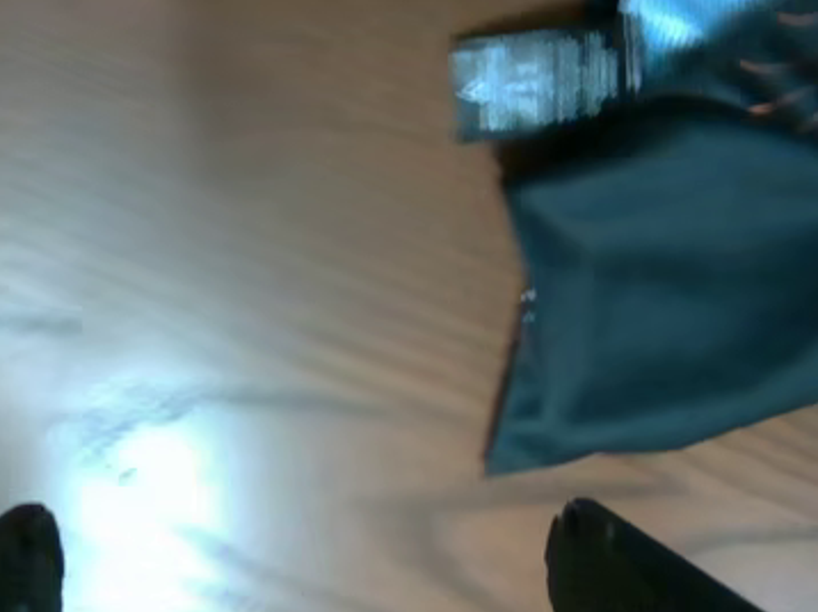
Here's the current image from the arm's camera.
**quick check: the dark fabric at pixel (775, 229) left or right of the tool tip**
right

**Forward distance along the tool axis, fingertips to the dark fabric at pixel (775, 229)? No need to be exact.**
Estimated 15 centimeters.

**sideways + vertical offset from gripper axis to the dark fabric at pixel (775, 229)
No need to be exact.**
Go 15 centimeters to the right and 2 centimeters down.

